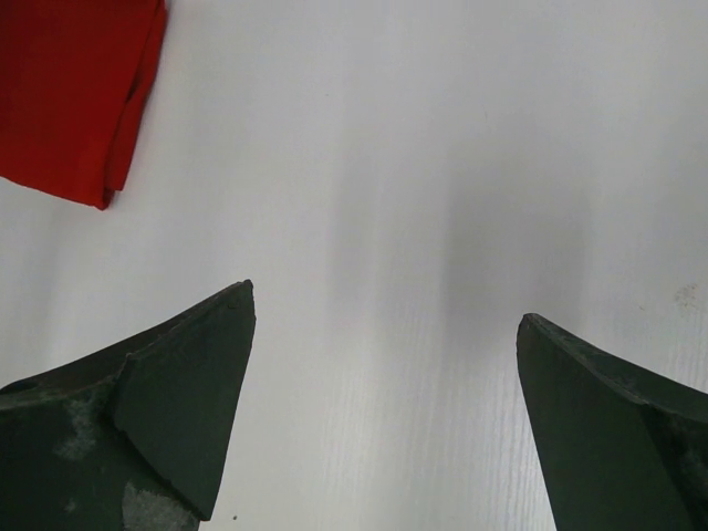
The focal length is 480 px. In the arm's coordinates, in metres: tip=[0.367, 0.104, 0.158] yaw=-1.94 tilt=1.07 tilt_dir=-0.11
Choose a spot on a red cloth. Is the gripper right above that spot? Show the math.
Red cloth: pixel (39, 66)
Where the gripper would land: (489, 326)
Offset right in the picture ≈ -0.373 m
Offset up in the picture ≈ 0.221 m
Picture right, in the arm's axes = (cos(yaw), sin(yaw)) = (cos(-1.94), sin(-1.94)) = (-0.361, -0.933)
Picture up, in the arm's axes = (-sin(yaw), cos(yaw)) = (0.933, -0.361)
Move = offset right * picture right + offset up * picture up = -0.373 * (-0.361, -0.933) + 0.221 * (0.933, -0.361) = (0.341, 0.268) m
Goal = tip + move = (0.367, 0.104) + (0.341, 0.268) = (0.708, 0.372) m
Length of the move = sqrt(0.341^2 + 0.268^2) = 0.434 m
Lined up (within 0.02 m)? 0.434 >= 0.02, so no
